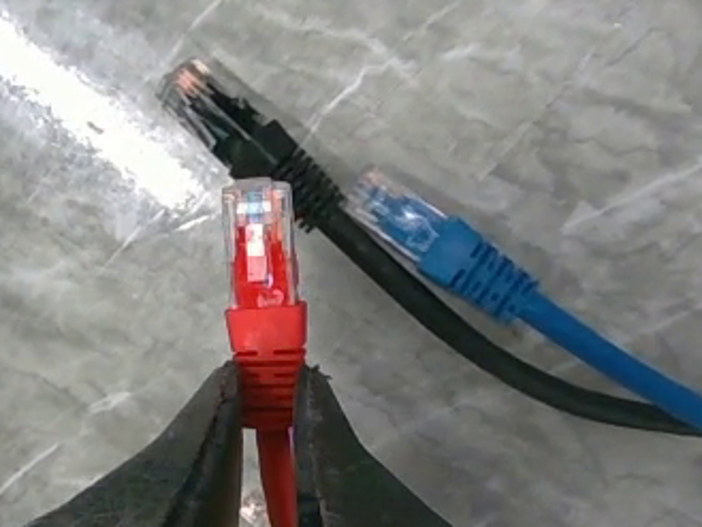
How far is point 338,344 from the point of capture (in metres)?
0.192

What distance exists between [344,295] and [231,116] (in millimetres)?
47

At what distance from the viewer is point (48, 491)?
0.204 metres

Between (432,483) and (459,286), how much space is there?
55mm

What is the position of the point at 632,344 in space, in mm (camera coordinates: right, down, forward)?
(62, 18, 189)

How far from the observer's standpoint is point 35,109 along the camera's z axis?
0.183 metres

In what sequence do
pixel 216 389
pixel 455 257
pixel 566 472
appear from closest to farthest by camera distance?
pixel 216 389
pixel 455 257
pixel 566 472

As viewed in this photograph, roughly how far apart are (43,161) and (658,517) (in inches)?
6.44

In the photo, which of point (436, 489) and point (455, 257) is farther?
point (436, 489)

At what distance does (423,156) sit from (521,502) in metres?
0.084

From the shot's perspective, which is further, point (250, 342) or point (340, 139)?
point (340, 139)

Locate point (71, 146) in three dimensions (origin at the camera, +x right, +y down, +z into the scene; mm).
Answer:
(-62, -26, 184)

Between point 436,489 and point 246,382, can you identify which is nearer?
point 246,382

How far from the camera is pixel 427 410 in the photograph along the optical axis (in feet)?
0.639

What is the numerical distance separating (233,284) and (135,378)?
0.066m

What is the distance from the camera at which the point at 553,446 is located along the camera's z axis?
195 mm

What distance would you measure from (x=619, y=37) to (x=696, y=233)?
0.045m

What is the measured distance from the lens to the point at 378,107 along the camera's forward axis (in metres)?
0.180

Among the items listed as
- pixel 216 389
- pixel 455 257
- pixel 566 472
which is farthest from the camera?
pixel 566 472

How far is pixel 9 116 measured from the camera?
183 millimetres

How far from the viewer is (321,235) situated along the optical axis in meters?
0.186

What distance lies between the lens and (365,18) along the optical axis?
17.6cm

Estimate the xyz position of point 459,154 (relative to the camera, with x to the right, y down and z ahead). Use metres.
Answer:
(0.023, -0.023, 0.181)
